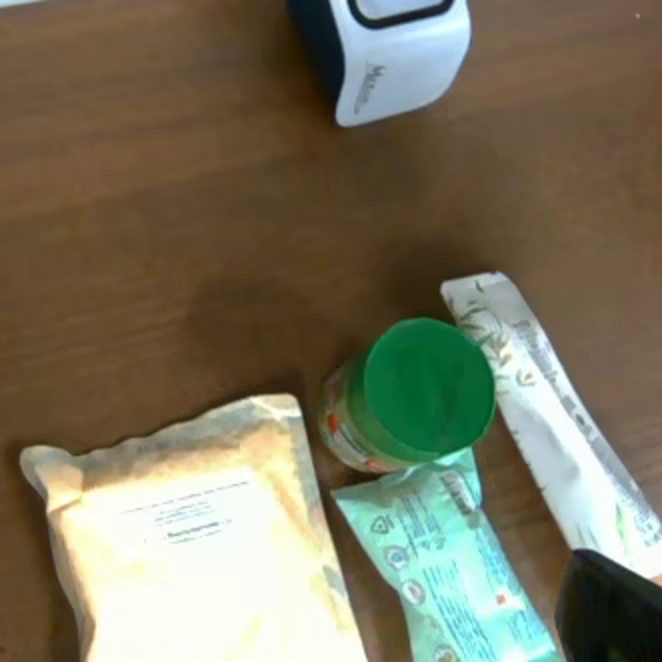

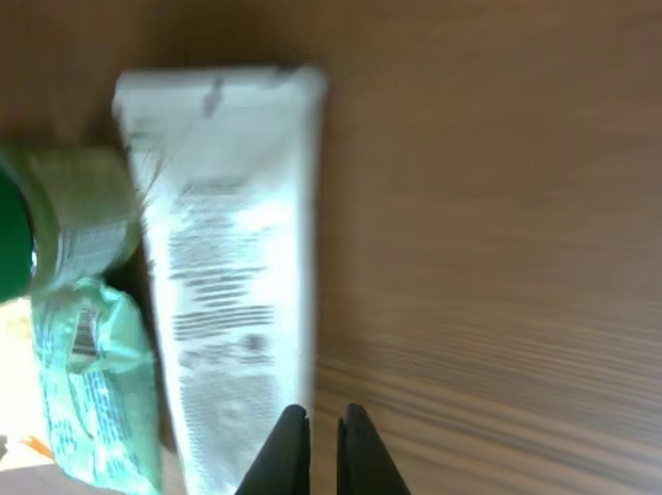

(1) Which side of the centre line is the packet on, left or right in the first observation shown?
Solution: left
